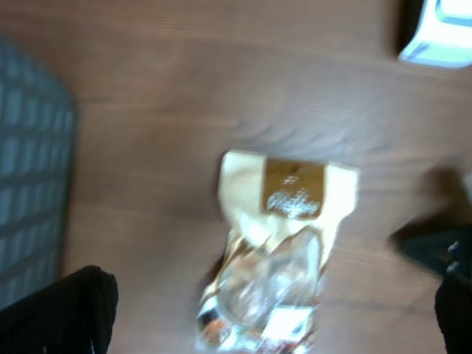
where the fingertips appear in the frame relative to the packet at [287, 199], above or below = below
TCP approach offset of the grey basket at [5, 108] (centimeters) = 15.9
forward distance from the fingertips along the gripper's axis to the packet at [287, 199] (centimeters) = 25.4
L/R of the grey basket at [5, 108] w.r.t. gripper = left
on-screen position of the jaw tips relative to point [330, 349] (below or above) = above
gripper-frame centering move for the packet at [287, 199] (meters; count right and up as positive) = +0.017, -0.127
